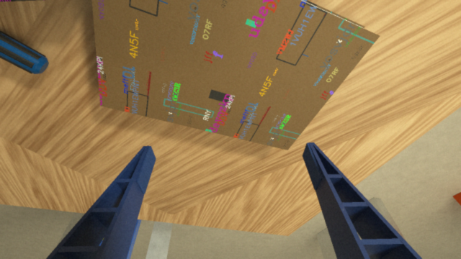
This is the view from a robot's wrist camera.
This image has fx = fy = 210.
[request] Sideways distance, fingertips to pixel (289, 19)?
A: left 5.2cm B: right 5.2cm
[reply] B: right 5.2cm
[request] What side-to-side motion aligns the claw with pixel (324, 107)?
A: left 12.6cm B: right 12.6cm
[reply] B: right 12.6cm
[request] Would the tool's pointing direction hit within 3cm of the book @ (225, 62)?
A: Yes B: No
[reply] A: Yes
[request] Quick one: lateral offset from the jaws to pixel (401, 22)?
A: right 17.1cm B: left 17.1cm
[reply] A: right 17.1cm
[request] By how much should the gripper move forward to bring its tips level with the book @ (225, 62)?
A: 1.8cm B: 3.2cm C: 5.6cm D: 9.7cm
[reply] D: 9.7cm
